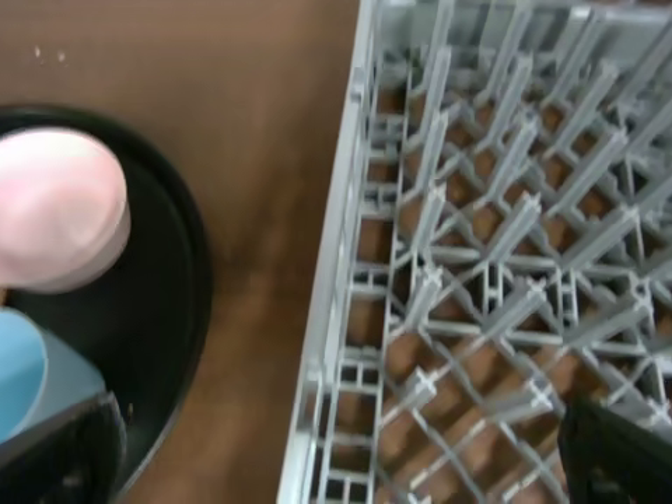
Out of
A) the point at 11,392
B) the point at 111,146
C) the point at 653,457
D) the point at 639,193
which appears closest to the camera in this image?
the point at 653,457

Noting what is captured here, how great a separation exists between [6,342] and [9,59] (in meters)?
0.34

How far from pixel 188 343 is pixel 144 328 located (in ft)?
0.12

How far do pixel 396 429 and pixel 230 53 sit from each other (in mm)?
370

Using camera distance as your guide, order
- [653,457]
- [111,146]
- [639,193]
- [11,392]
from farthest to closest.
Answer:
[111,146] > [639,193] > [11,392] > [653,457]

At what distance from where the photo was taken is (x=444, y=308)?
12.53 inches

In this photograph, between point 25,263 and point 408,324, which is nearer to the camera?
point 408,324

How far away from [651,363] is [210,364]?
0.29m

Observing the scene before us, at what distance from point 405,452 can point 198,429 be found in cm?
13.4

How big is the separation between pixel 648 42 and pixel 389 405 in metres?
0.37

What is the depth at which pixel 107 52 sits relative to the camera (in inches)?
17.59

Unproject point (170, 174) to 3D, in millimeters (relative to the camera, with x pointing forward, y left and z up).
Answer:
(354, 129, 61)

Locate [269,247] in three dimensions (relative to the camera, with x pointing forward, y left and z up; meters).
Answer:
(0.350, 0.051, 0.004)

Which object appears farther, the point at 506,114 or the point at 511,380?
the point at 506,114

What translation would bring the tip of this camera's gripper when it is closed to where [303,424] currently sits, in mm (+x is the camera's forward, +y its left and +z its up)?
(108, 14, -42)

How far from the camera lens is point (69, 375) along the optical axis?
25.6 centimetres

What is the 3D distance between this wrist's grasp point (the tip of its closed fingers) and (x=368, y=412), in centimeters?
20.8

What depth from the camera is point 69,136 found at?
0.33m

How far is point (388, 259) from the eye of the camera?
333 mm

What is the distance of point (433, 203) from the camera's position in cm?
26.5

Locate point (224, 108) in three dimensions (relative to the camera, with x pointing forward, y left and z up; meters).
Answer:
(0.412, 0.101, 0.130)

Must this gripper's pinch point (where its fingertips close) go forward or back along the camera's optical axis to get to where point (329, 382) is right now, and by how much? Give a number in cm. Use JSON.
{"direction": "forward", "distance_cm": 16.3}

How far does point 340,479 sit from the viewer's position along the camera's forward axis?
0.27 m

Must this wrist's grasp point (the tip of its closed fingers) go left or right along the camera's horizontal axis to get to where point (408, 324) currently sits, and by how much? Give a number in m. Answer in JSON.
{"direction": "right", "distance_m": 0.047}

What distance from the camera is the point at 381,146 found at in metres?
0.37

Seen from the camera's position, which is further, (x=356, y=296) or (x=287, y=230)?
(x=287, y=230)

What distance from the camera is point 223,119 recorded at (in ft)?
1.33
